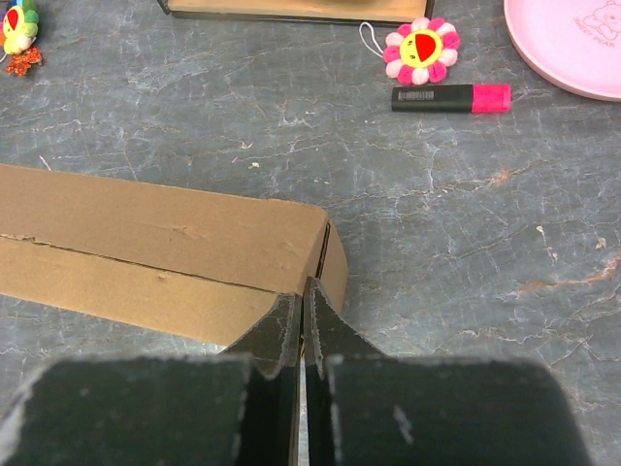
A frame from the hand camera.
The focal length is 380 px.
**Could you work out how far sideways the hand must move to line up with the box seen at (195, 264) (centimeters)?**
4.8 centimeters left, roughly.

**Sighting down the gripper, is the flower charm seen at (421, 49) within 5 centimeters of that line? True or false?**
False.

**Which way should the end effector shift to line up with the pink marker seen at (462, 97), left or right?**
I'm going with right.

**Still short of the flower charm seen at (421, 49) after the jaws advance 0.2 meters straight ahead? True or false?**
True.

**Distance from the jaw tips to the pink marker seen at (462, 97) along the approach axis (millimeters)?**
Estimated 237 millimeters.

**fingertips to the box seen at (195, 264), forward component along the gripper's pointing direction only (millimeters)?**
Roughly 18 millimeters.

